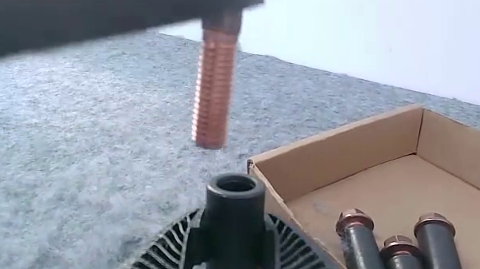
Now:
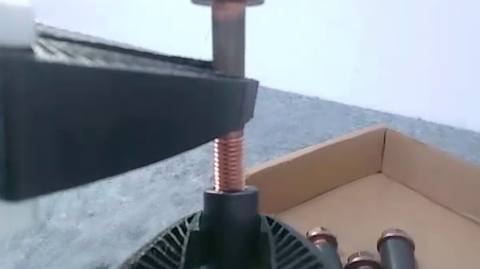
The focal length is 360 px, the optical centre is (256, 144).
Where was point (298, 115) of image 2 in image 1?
[326, 93]
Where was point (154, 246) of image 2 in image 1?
on the gripper
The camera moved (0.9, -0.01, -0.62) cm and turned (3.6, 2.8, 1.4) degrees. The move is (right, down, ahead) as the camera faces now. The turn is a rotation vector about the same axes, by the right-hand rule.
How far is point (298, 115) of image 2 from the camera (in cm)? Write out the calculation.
Match in image 1: (326, 93)
Lens distortion: small
Without the rotation = (326, 93) rotated by (-3.6, -2.8, -1.4) degrees = (307, 115)
Parallax in x = 307 - 298 = 9 px, too small to triangulate
Depth ≈ 44.4 cm
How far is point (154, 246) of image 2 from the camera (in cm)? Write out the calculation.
Match in image 1: it moves with the camera, so can't triangulate
Depth ≈ 10.3 cm
